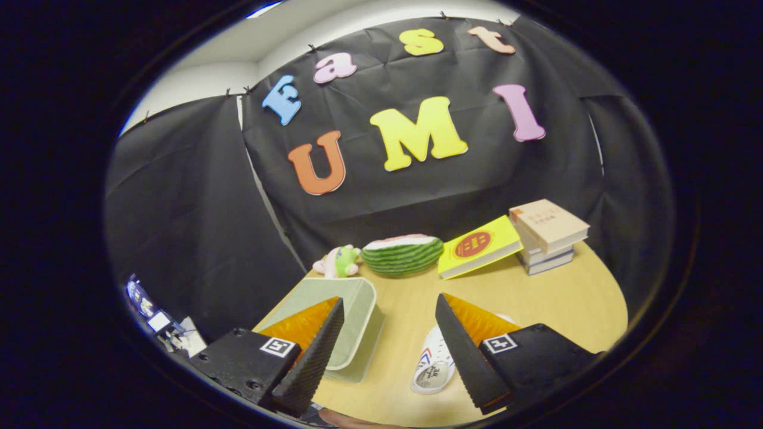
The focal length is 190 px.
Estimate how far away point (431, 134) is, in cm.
71.6
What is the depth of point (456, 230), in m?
0.833
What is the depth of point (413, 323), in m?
0.429
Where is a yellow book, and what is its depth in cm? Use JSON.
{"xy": [480, 245], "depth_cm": 54.6}
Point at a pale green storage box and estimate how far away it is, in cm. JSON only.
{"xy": [357, 333], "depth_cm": 30.7}
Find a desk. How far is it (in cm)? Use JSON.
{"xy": [536, 298], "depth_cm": 33.9}
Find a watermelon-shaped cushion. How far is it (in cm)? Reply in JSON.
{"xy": [402, 254], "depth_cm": 60.6}
